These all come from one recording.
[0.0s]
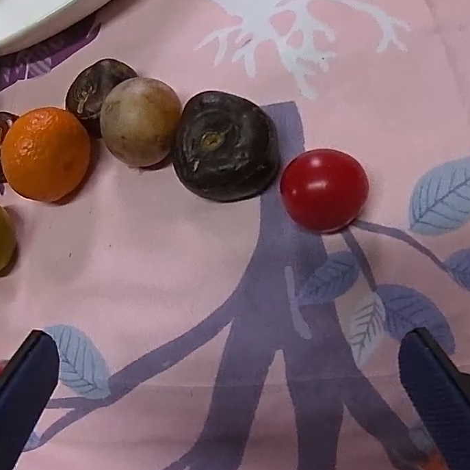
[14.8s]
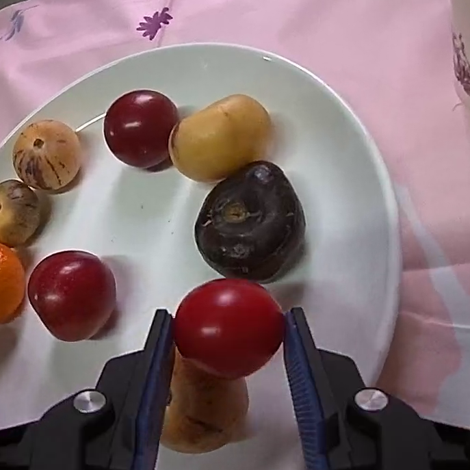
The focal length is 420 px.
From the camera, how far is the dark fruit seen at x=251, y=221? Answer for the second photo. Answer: 16.1 cm
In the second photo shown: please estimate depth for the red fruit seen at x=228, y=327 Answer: 11.6 cm
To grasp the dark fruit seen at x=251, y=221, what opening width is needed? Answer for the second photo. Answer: 4.5 cm
